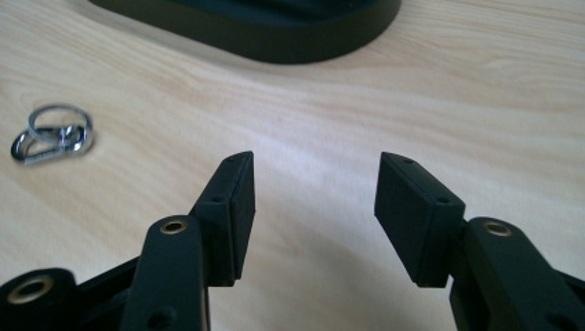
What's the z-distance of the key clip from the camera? The range from the camera to the key clip is 17.6 cm.
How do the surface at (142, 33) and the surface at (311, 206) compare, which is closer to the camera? Of the surface at (142, 33) and the surface at (311, 206), the shallower in depth is the surface at (311, 206).
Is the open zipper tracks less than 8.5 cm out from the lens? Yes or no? I can't spot any open zipper tracks.
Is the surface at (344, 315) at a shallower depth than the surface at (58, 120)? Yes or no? Yes
